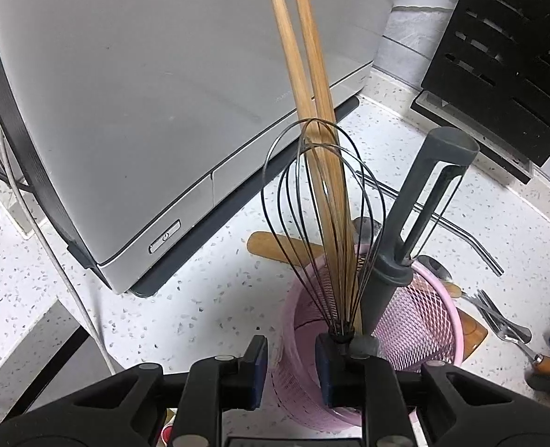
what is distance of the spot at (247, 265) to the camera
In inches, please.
10.5 in
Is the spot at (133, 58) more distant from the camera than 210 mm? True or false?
false
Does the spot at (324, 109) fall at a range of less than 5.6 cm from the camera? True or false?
false
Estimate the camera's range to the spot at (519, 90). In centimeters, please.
26.5 cm
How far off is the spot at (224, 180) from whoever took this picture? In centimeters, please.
25.7 cm
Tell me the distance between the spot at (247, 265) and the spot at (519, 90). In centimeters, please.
31.0 cm
